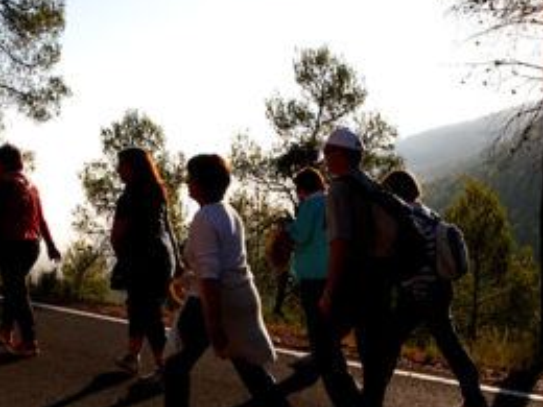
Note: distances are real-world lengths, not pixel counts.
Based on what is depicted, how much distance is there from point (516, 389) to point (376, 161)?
1034 inches

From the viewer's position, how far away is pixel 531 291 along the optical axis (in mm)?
47409

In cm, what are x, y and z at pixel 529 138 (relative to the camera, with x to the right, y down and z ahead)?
(453, -115, 1348)

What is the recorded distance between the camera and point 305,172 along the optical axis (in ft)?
21.6

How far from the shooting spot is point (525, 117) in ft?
43.8

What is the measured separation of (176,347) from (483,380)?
3943mm

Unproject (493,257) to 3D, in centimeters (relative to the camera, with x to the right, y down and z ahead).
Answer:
(1294, 330, 4411)

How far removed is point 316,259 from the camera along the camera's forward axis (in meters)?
6.17

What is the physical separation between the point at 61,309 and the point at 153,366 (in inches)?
124

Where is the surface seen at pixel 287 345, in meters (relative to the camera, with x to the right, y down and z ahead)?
(0.16, 1.71, 8.41)

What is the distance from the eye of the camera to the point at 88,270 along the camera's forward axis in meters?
44.1

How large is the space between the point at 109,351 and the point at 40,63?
11463 mm

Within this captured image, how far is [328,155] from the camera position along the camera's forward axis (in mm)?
4839

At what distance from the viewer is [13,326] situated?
25.0ft

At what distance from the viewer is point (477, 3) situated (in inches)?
498

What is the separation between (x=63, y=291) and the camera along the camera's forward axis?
11.1 m

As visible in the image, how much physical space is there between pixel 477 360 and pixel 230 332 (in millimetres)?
4867
